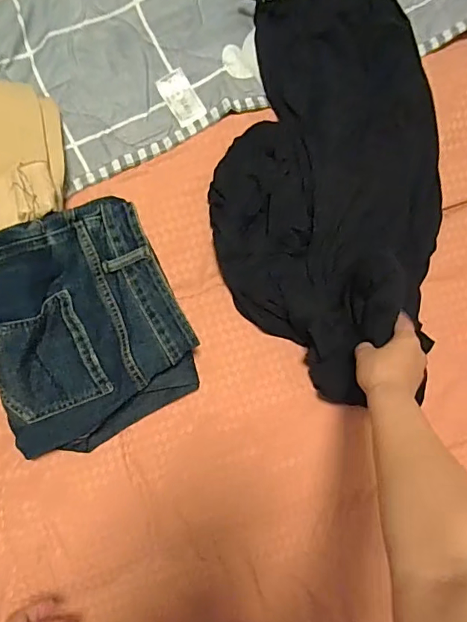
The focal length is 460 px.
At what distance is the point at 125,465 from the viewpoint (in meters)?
0.57

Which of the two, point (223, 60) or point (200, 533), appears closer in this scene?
point (200, 533)

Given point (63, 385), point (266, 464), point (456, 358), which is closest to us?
point (63, 385)

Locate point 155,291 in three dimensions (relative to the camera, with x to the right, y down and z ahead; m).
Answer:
(-0.095, -0.020, 0.554)

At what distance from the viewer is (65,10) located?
66.3cm

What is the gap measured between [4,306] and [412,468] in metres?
0.44

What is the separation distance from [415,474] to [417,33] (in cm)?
65.2

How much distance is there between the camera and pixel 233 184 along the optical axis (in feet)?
2.01

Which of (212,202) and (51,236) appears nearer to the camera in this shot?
(51,236)

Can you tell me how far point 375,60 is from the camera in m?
0.69

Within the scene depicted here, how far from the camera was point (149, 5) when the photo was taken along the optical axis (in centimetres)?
68.1

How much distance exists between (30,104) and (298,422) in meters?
0.53

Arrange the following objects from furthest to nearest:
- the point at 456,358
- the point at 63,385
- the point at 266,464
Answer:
the point at 456,358
the point at 266,464
the point at 63,385

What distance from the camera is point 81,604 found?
53.4cm

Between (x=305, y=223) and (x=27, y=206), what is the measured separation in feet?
1.12

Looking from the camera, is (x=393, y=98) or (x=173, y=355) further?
(x=393, y=98)

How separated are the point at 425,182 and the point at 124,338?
1.580ft

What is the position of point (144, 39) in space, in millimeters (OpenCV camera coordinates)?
(-125, -364, 669)

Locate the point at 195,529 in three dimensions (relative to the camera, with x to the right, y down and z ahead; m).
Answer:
(-0.050, 0.289, 0.572)

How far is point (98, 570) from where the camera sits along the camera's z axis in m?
0.55

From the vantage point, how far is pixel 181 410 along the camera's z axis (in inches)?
23.46

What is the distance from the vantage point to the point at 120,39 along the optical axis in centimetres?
66.5

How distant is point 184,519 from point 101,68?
612 mm
